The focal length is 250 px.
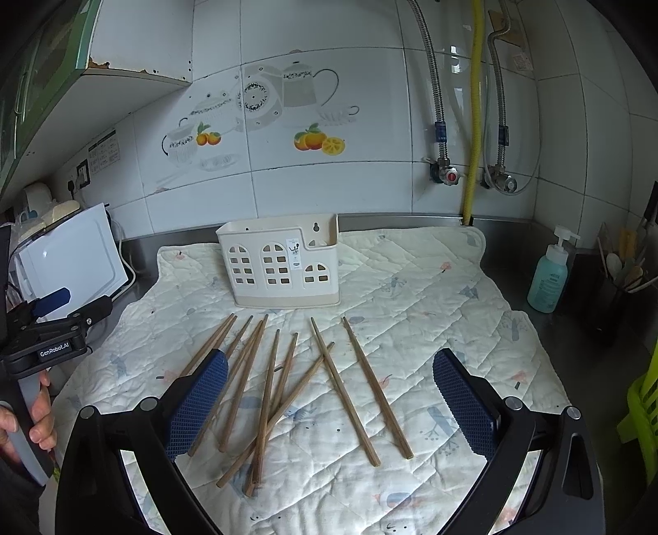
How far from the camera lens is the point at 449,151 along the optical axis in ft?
1.382

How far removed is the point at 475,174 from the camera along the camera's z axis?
1.377 feet

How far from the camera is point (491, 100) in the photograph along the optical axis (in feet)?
1.053

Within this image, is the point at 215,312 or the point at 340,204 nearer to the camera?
the point at 215,312

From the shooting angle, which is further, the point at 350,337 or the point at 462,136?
the point at 462,136

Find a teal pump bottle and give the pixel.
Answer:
(548, 277)

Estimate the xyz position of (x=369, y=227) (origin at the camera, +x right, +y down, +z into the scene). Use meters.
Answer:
(0.084, -0.106, 0.502)

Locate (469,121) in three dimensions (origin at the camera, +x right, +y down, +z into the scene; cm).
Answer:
(28.7, -32.2, 38.1)

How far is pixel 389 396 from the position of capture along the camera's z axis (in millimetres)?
260

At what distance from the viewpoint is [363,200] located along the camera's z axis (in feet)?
1.632

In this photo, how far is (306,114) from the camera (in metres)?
0.418

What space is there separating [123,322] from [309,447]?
467 millimetres

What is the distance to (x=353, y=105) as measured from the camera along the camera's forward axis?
40.1 cm

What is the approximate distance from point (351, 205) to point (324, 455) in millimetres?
446

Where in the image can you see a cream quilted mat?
[432,304]

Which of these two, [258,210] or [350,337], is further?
[258,210]

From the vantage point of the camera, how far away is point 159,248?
0.576m

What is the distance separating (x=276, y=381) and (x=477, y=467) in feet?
0.828

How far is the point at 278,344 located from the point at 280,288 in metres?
0.099
